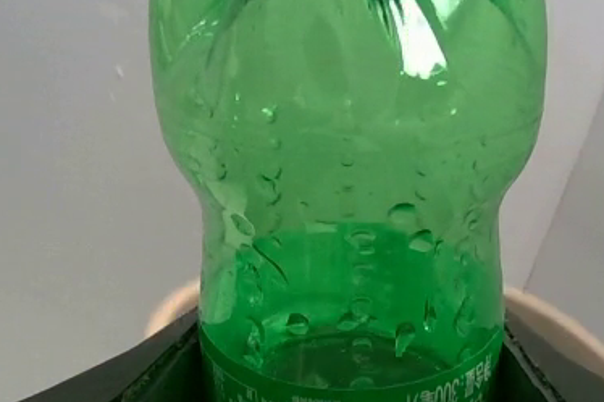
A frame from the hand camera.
Please estimate the fingertips' distance from the green bottle seen at (x=351, y=171). In meters, please.
about 0.058 m
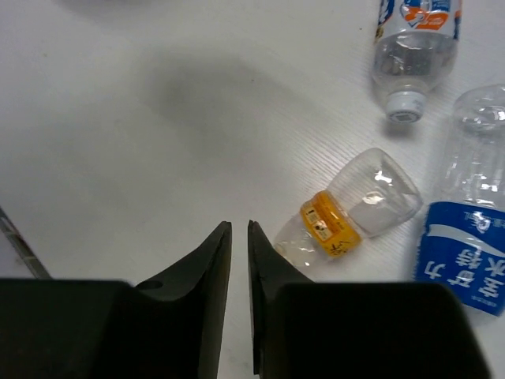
Please estimate the fingertips' distance from the orange-label bottle seen at (x=351, y=209). In meters, please.
about 0.154 m
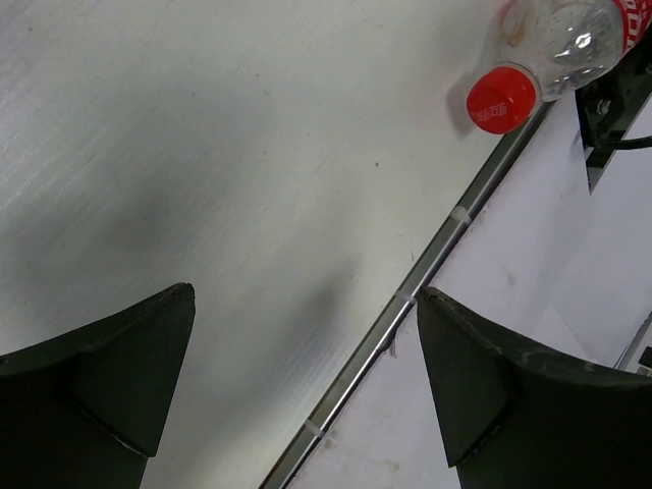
Please estimate the fingertips' distance from the red cap seen at (x=501, y=99). In meters, please.
about 0.137 m
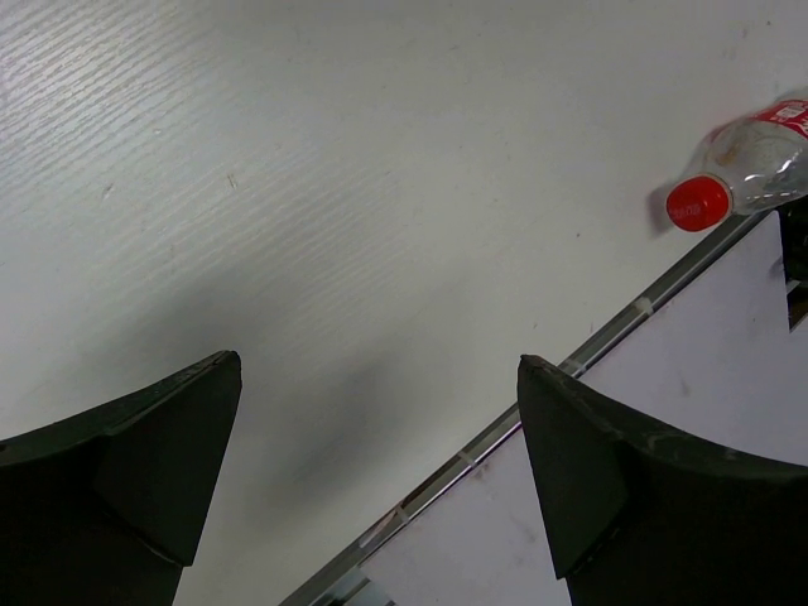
Please estimate the fingertips' distance from the red-capped bottle seen at (x=748, y=166). In meters, please.
about 0.270 m
